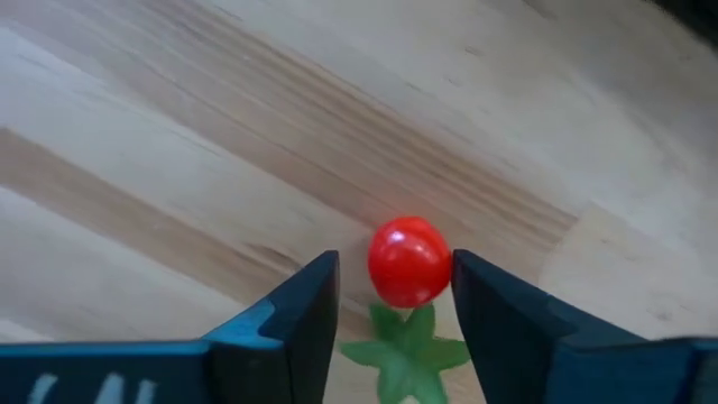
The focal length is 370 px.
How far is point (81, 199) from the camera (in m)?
0.112
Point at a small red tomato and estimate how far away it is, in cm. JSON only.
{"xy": [410, 254], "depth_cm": 10.2}
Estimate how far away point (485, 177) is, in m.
0.113
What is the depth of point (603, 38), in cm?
10.3
